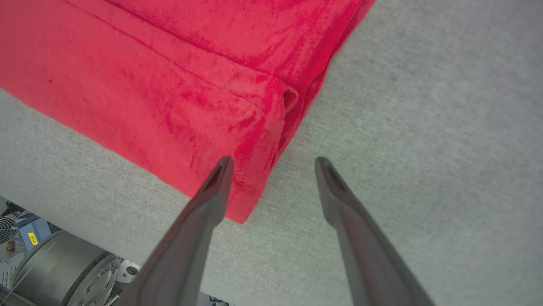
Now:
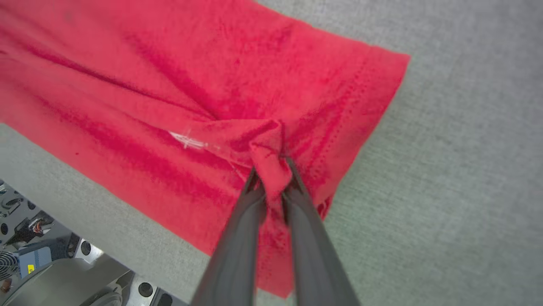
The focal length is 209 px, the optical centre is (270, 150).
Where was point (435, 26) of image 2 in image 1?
[360, 106]
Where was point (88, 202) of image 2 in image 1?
[76, 220]
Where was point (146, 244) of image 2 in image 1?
[132, 250]
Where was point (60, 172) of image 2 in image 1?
[46, 197]
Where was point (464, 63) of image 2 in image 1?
[379, 139]
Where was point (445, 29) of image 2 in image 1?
[369, 109]
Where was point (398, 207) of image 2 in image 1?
[316, 237]
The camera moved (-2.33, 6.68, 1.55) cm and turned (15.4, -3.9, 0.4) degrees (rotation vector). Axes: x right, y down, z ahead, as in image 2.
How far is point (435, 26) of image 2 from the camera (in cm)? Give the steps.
Same point in image 1: (360, 106)
Lens distortion: too large to triangulate
Depth ≈ 9.8 cm
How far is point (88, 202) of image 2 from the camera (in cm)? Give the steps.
Same point in image 1: (76, 220)
Lens distortion: too large to triangulate
Depth ≈ 14.0 cm
